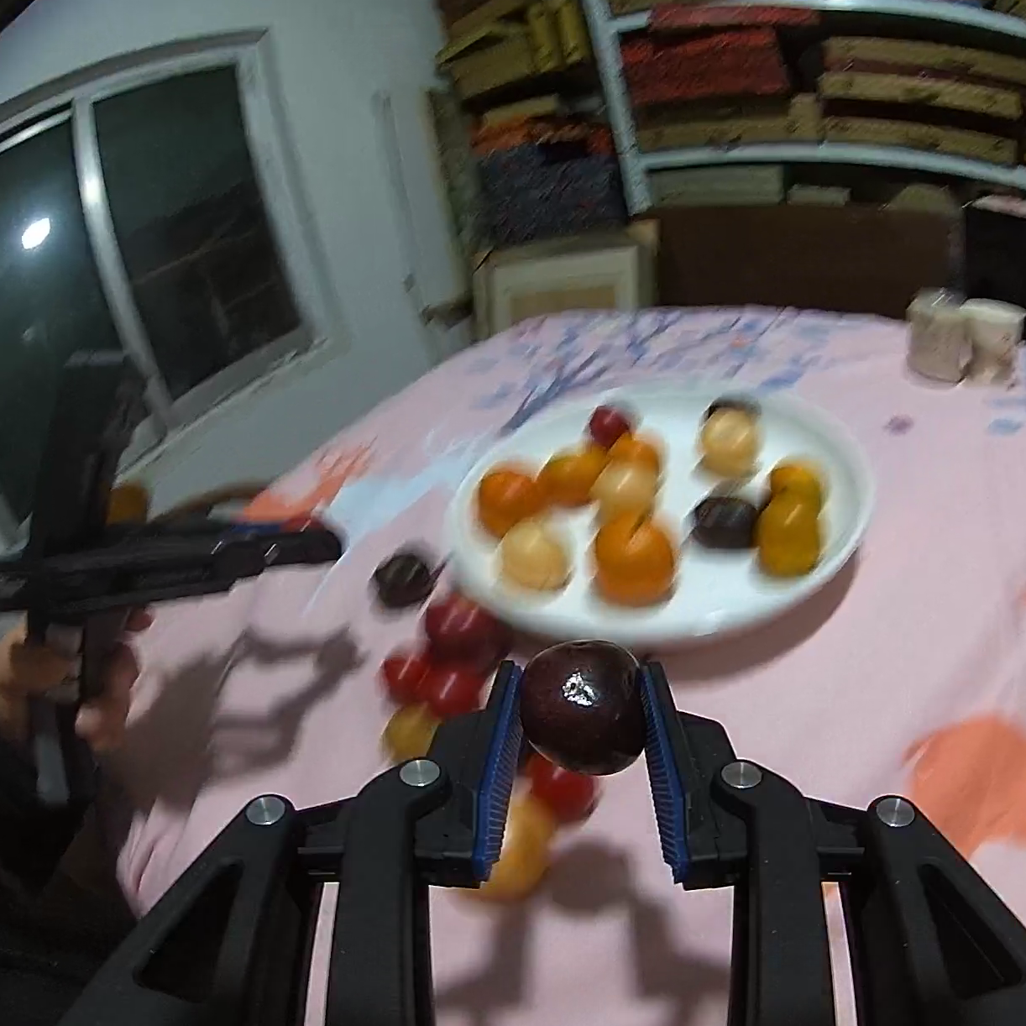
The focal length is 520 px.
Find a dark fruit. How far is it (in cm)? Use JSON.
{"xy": [581, 710], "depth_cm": 10.5}
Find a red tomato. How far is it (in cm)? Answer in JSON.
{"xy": [572, 794], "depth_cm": 17.4}
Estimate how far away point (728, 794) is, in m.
0.070
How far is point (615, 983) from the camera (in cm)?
12.6
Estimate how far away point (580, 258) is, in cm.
138.7
